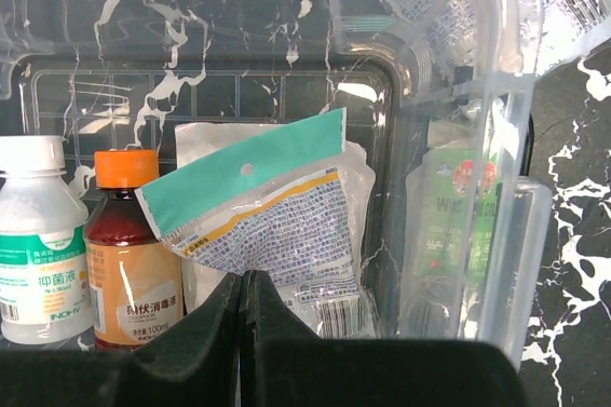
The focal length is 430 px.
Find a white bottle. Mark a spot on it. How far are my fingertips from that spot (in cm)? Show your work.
Where the fingertips would meet: pixel (243, 278), depth ≈ 14.9 cm
White bottle: pixel (36, 218), depth ≈ 19.3 cm
Ahead = object depth - fingertip depth = 19.3 - 14.9 = 4.4 cm
Right of the fingertips ≈ -9.7 cm
Down from the fingertips ≈ -2.2 cm
Total distance = √(ahead² + right² + down²) = √(4.4² + (-9.7)² + (-2.2)²) = 10.9 cm
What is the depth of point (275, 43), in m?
0.197
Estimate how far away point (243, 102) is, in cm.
20.6
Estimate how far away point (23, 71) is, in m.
0.222
